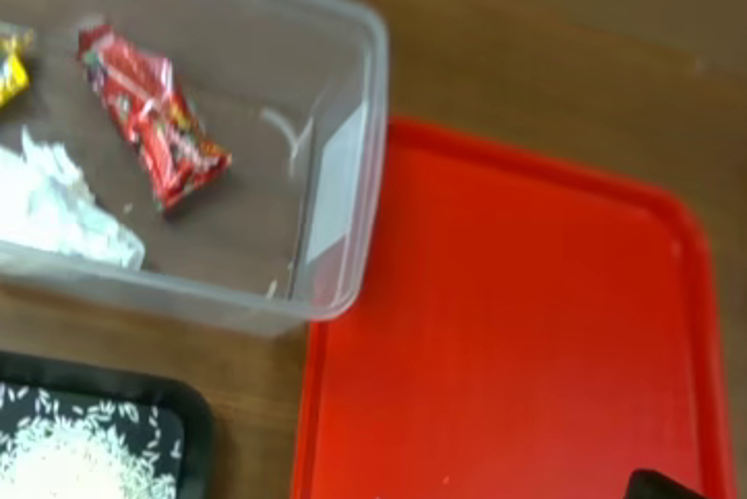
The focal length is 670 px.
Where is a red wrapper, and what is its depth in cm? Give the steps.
Pixel: (129, 75)
Edges: (107, 24), (198, 187)
Apparent size = √((198 - 107)² + (187 - 24)²) = 187 px
Real size ≈ 11.1 cm
Depth = focal length · real size / apparent size = 670 · 11.1 / 187 = 39.8 cm
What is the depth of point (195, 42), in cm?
40.3
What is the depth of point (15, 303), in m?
0.367
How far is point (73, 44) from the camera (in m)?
0.410
